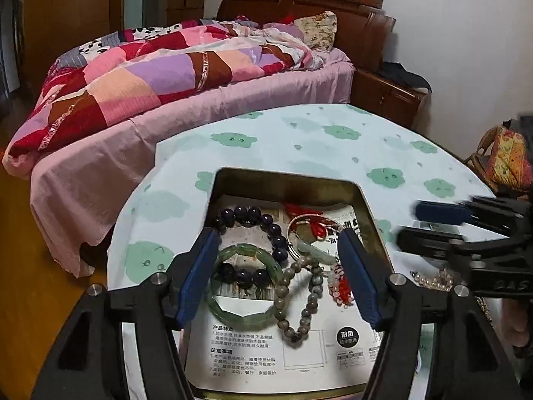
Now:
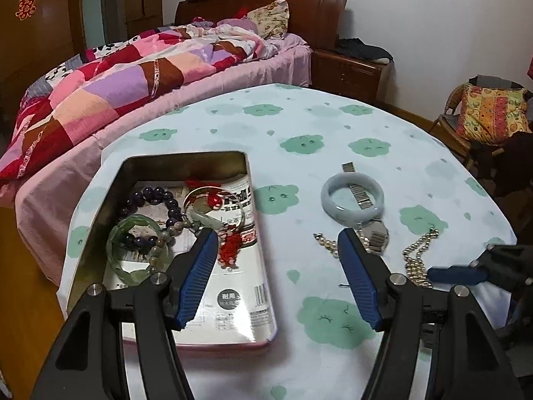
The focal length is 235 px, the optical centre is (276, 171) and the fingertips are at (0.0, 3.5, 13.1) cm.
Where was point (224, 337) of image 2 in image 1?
[346, 375]
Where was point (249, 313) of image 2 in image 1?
[368, 349]
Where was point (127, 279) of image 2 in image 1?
[230, 320]
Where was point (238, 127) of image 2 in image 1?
[321, 147]
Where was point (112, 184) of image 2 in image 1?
[209, 202]
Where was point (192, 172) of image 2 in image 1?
[289, 193]
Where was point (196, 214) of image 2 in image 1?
[304, 245]
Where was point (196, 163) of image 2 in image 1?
[297, 185]
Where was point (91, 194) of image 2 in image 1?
[155, 199]
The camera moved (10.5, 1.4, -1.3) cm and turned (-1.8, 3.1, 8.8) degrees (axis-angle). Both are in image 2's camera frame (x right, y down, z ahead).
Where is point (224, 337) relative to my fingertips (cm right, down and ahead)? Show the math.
Match in image 1: (346, 375)
Lens distortion: too large to triangulate
Estimated depth ≈ 13.8 cm
Right of the camera ≈ -3.8 cm
Down from the camera ≈ 12.2 cm
From the fingertips = (right, down, depth) − fingertips = (-3.8, 12.2, 13.8) − (0.0, 3.5, 13.1) = (-3.8, 8.7, 0.7) cm
Is that point where the fingertips would close? no
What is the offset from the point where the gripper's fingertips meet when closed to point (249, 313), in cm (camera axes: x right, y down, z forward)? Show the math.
Match in image 1: (368, 349)
Lens distortion: too large to triangulate
Estimated depth ≈ 15.4 cm
Right of the camera ≈ -2.1 cm
Down from the camera ≈ 10.8 cm
From the fingertips = (right, down, depth) − fingertips = (-2.1, 10.8, 15.4) − (0.0, 3.5, 13.1) = (-2.1, 7.3, 2.3) cm
Is that point where the fingertips would close? no
